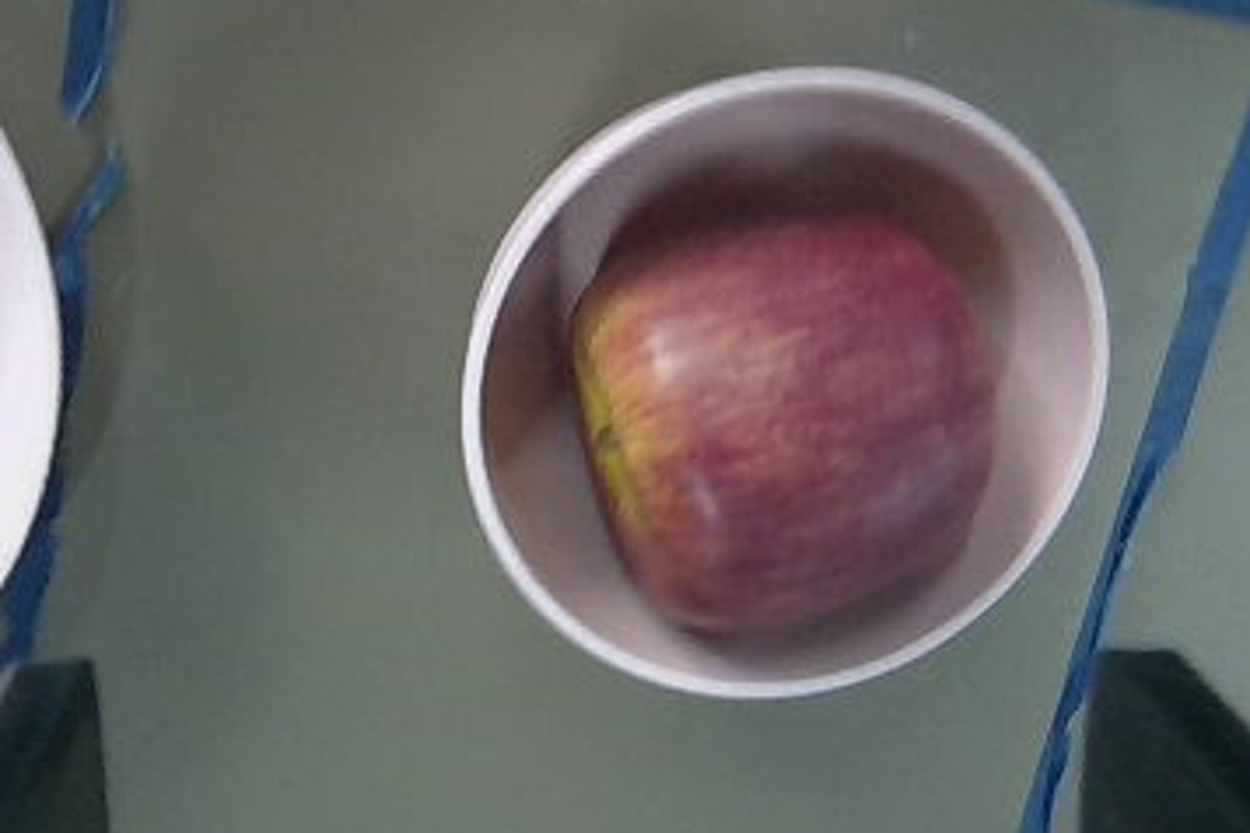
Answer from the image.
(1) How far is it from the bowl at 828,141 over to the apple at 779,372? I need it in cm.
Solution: 5 cm.
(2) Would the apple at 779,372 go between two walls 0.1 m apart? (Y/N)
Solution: Y.
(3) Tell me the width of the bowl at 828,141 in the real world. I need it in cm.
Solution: 12 cm.
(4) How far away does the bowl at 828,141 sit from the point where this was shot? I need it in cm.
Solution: 30 cm.
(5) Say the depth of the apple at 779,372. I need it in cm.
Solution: 27 cm.
